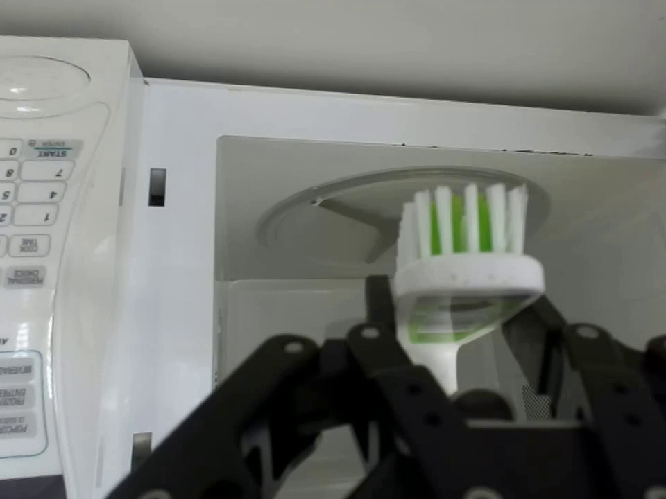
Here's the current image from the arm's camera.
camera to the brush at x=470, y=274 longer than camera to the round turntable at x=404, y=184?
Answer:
no
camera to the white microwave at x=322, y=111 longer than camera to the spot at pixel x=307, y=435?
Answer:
yes
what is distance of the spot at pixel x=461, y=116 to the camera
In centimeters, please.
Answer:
about 36.3 cm
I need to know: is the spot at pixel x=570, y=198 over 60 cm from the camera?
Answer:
no
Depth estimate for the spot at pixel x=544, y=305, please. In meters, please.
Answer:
about 0.141 m
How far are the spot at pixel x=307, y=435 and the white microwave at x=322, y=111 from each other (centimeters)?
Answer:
about 26.2 cm
